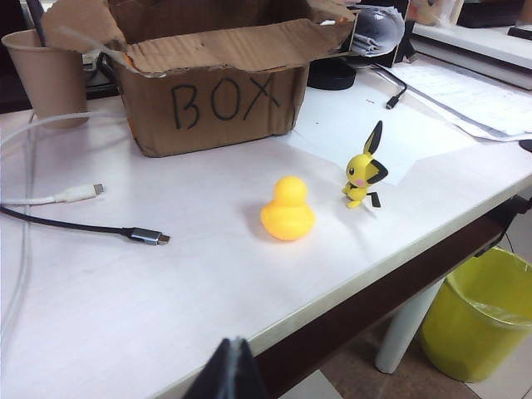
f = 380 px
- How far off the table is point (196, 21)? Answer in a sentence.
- It's 114 millimetres up.
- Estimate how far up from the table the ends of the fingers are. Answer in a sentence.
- The tips are 122 millimetres up.
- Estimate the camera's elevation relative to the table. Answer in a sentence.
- The camera is at 210 millimetres.
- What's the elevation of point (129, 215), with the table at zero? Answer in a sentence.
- It's 0 millimetres up.
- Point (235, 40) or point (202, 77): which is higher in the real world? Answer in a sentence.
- Point (235, 40) is higher.
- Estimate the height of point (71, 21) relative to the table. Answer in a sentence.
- It's 129 millimetres up.
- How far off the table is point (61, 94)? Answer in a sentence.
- It's 40 millimetres up.
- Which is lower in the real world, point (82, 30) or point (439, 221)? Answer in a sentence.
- It's point (439, 221).
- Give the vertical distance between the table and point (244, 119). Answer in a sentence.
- Its height is 30 millimetres.
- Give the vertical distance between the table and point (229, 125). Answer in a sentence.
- Its height is 25 millimetres.
